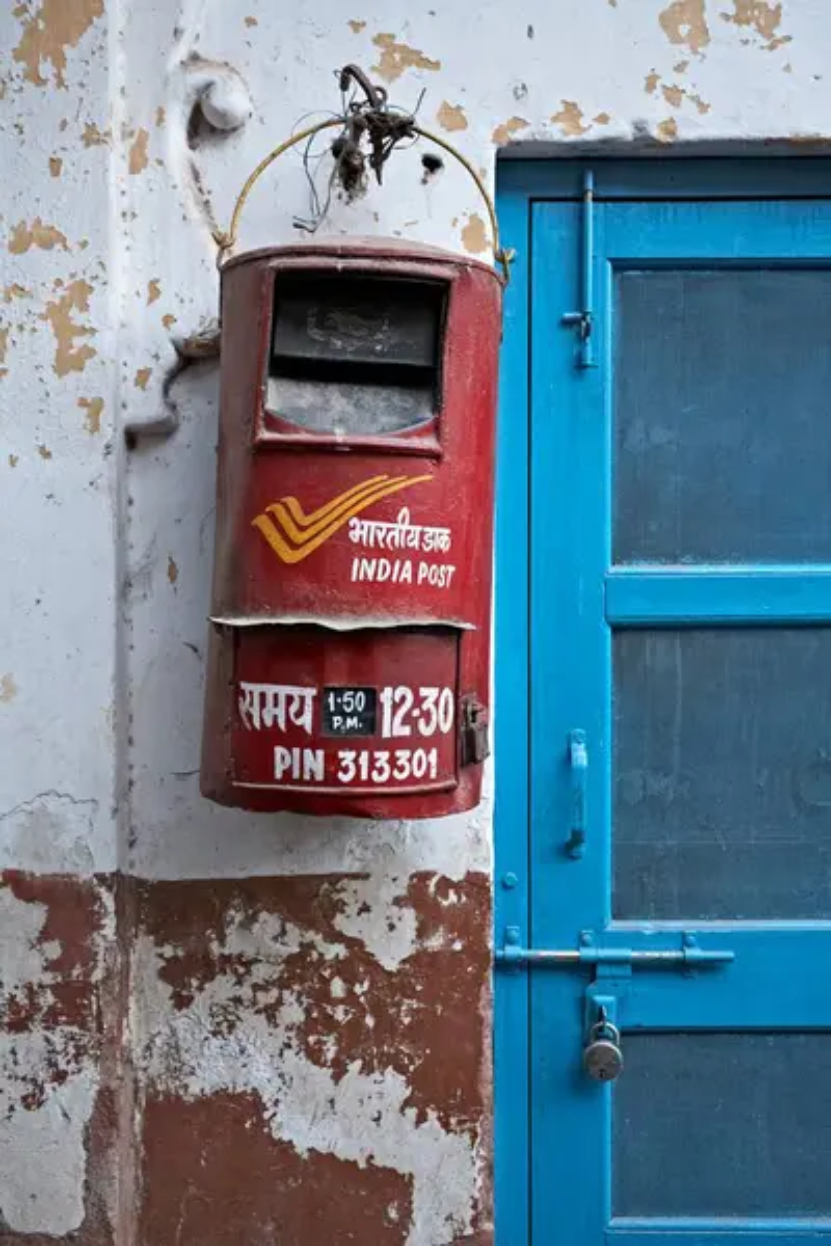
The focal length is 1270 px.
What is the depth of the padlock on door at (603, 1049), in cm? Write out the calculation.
Edge pixels: (602, 1007), (602, 1082)
True size ≈ 13.5 cm
Size in the image = 1082 - 1007 = 75 px
Depth = focal length · true size / size in the image = 1270 · 13.5 / 75 = 228.6 cm
